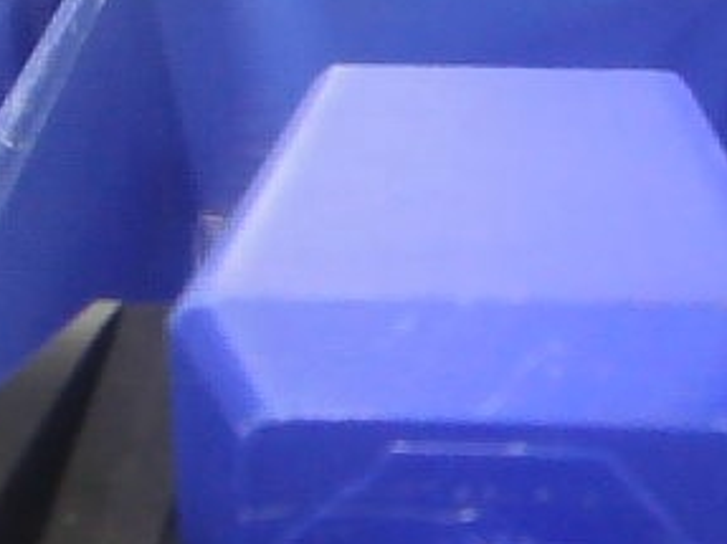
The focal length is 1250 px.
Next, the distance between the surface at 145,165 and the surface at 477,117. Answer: 50.7 cm.
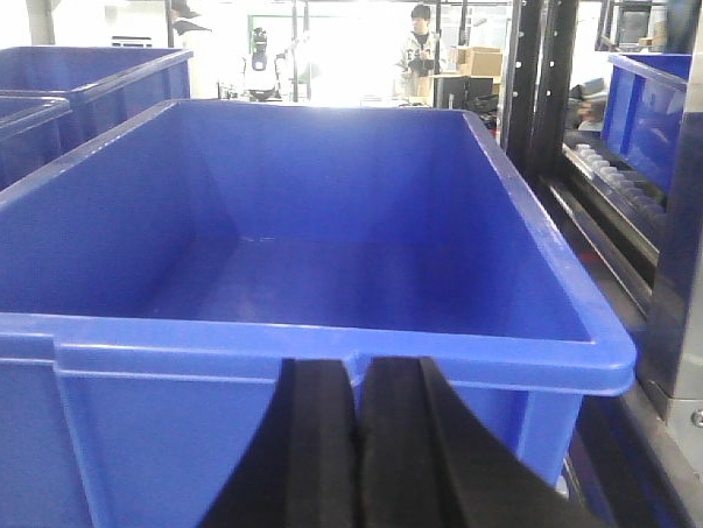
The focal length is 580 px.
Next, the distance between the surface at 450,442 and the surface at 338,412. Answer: 1.8 cm.
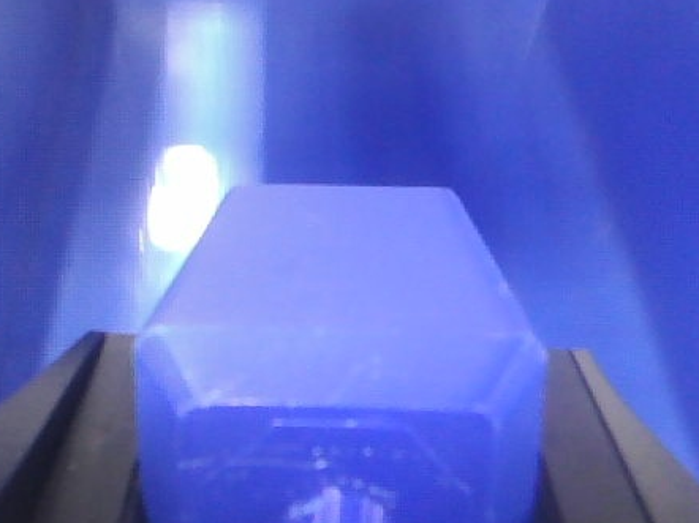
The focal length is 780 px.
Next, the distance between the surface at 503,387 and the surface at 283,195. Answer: 6.0 cm.
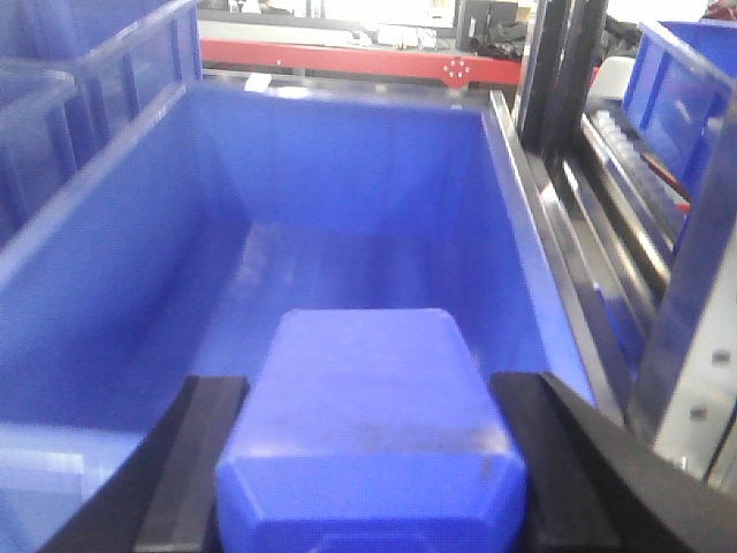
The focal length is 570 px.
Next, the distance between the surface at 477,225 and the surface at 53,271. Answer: 37.3 cm.
